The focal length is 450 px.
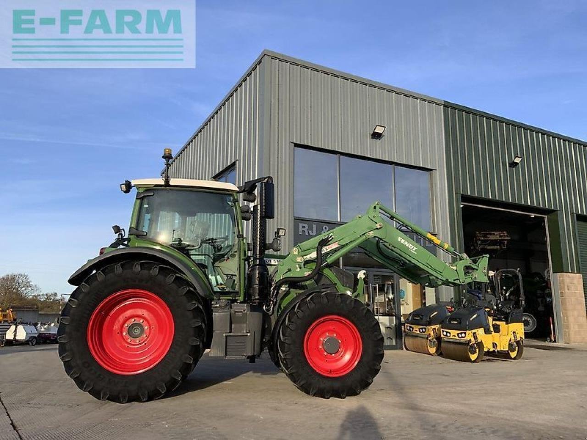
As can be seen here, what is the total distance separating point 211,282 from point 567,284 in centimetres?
1538

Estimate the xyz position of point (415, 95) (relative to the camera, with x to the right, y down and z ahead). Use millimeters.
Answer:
(3865, -3967, 14383)

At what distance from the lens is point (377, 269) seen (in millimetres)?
13133

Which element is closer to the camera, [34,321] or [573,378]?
[573,378]

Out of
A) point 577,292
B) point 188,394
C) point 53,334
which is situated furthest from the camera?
point 53,334

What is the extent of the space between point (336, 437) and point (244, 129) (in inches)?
389

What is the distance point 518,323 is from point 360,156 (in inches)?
237

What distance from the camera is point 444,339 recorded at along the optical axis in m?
10.5

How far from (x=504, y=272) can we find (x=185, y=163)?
1185 centimetres

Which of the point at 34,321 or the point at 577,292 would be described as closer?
the point at 577,292

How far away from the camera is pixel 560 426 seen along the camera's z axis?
15.1ft

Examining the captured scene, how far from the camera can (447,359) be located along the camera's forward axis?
34.4ft

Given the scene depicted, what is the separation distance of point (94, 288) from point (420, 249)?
5248mm

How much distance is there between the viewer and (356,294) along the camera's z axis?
7078 millimetres

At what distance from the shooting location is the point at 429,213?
1444cm

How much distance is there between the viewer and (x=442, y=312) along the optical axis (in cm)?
1114

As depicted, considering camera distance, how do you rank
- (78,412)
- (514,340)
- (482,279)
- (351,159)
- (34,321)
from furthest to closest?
(34,321), (351,159), (514,340), (482,279), (78,412)

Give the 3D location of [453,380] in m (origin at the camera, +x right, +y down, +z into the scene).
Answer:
(2.61, 2.61, 7.37)

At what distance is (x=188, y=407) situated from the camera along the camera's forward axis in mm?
4938

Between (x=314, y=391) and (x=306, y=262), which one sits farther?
(x=306, y=262)

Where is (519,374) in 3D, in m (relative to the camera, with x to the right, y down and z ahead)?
(4.12, 2.83, 8.27)

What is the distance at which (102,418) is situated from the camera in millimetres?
4512

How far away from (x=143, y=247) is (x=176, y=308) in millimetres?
942
